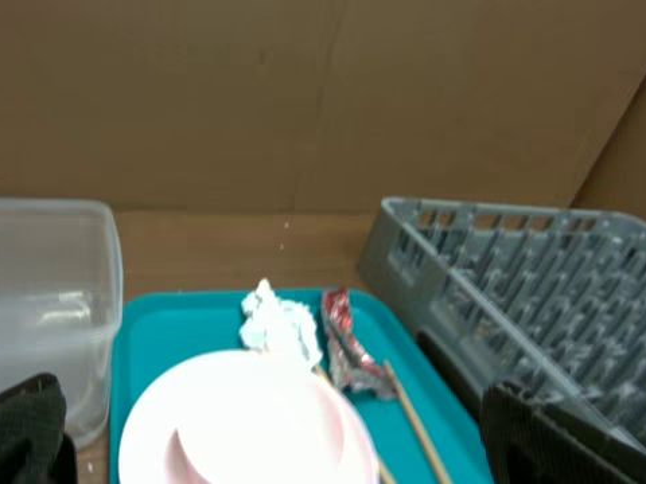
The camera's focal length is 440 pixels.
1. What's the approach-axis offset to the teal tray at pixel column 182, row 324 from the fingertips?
The teal tray at pixel column 182, row 324 is 29.3 cm ahead.
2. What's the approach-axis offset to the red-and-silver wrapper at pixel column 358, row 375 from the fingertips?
The red-and-silver wrapper at pixel column 358, row 375 is 23.7 cm ahead.
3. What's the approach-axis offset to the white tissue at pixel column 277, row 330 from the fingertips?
The white tissue at pixel column 277, row 330 is 27.1 cm ahead.
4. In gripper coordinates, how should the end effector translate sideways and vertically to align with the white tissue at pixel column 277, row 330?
Move the gripper 0.3 cm to the right and 18.8 cm down.
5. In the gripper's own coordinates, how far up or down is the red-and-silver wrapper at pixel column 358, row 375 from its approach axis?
It's 21.4 cm down.
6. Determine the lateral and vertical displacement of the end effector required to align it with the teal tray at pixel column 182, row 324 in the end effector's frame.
Aligning the claw with the teal tray at pixel column 182, row 324 in the end effector's frame takes 9.4 cm to the left and 19.8 cm down.
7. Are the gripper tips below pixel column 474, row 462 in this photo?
No.
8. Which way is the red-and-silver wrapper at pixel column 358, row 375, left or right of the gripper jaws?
right
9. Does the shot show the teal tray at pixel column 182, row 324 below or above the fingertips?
The teal tray at pixel column 182, row 324 appears above the fingertips in the shot.
